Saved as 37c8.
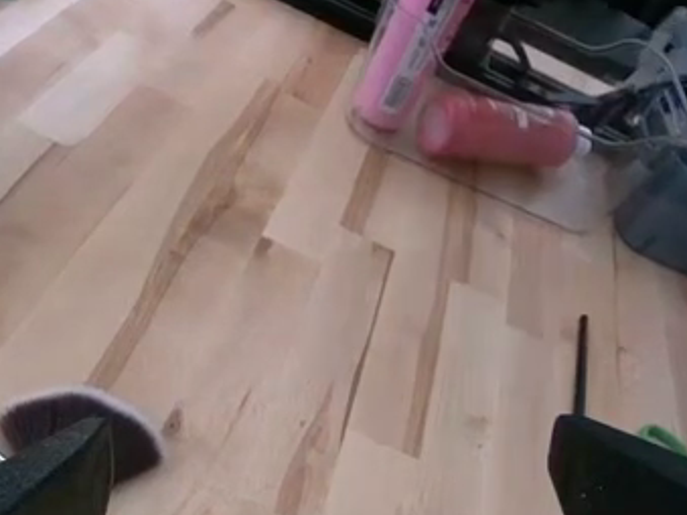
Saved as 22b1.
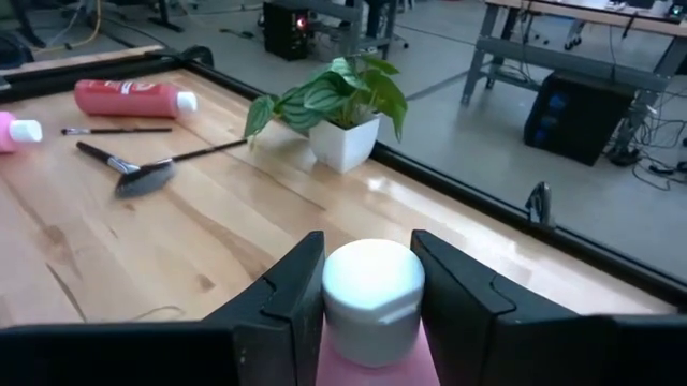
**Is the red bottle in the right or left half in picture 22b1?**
Left

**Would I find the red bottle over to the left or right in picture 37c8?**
Right

